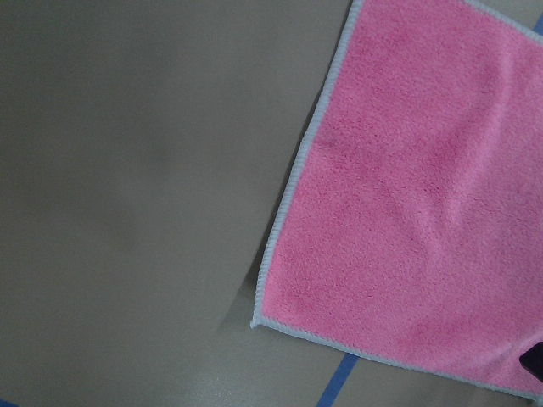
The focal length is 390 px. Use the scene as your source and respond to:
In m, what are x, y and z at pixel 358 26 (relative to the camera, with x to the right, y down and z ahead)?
(0.054, -0.111, 0.244)

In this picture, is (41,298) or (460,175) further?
(460,175)

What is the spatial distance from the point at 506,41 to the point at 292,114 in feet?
0.509

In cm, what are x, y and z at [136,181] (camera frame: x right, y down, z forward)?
(-8.0, -1.4, 23.3)

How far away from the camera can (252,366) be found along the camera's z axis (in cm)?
26.1

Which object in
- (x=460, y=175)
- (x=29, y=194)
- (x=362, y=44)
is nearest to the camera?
(x=29, y=194)

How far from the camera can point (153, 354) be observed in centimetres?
24.8

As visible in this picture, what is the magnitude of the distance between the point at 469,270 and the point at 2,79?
1.036ft

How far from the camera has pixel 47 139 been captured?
0.728 feet

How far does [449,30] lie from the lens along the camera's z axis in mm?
255

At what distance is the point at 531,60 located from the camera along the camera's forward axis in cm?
26.9

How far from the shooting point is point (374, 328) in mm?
271

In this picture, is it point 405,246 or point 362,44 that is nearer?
point 362,44

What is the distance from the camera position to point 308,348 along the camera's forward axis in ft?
0.874

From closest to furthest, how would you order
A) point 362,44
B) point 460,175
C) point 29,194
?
point 29,194 → point 362,44 → point 460,175

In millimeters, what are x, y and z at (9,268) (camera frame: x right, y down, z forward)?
(-151, 37, 227)

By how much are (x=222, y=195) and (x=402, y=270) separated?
0.133 metres

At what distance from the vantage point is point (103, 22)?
22.0cm

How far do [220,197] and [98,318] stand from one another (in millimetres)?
104

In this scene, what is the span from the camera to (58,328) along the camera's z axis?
236 mm

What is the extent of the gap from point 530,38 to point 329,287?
21.8 cm

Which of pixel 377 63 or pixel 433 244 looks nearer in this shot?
pixel 377 63

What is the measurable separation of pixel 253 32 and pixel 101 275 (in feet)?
0.562
